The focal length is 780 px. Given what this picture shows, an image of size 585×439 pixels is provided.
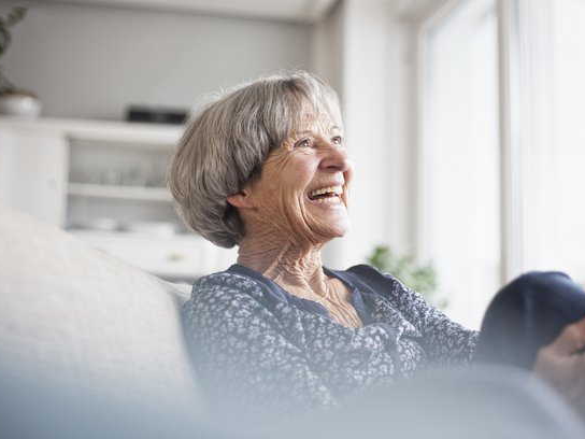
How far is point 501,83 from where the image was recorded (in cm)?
344

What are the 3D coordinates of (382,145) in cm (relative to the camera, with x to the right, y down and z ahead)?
(55, -45, 474)

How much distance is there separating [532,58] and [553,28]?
0.49 feet

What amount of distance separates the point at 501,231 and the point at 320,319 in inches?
96.5

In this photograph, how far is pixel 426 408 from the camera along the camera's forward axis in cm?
64

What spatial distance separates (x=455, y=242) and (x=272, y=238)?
3.08 m

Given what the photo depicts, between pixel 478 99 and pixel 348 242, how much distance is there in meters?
1.13

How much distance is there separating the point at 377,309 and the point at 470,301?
9.75ft

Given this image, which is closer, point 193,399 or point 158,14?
point 193,399

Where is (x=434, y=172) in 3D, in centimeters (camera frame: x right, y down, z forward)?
(82, -27, 450)

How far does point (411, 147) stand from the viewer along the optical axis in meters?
4.73

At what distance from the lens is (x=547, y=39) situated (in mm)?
3277

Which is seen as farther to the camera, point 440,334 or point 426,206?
point 426,206

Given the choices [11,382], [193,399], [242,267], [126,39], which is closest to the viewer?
[11,382]

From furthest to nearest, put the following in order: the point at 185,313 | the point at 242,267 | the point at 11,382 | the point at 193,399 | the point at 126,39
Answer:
1. the point at 126,39
2. the point at 242,267
3. the point at 185,313
4. the point at 193,399
5. the point at 11,382

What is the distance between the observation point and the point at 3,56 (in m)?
5.12

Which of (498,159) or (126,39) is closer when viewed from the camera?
(498,159)

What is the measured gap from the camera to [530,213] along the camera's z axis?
3285 mm

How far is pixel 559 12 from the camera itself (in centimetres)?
321

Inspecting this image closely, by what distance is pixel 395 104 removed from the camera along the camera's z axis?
4.76 m

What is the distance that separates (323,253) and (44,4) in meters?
2.46

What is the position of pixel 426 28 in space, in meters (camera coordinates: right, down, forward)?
(0.79, -1.13, 4.59)

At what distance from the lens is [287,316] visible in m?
1.11
